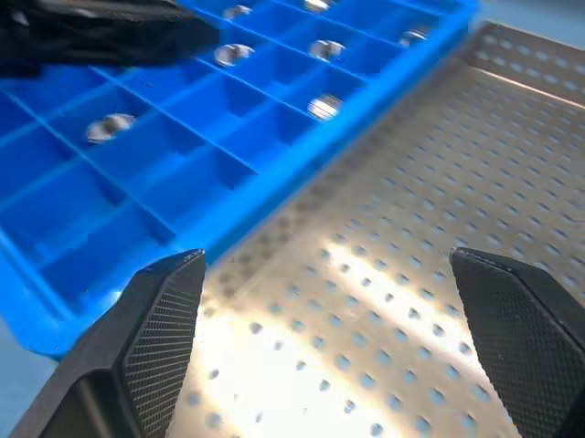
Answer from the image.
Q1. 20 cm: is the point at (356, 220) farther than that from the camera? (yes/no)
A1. yes

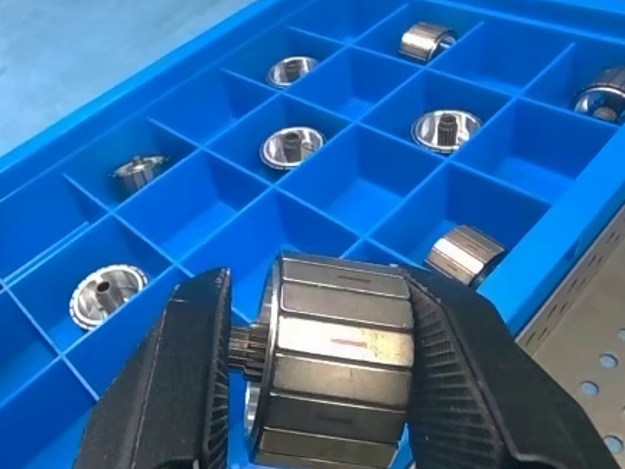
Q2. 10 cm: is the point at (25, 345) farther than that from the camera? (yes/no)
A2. yes

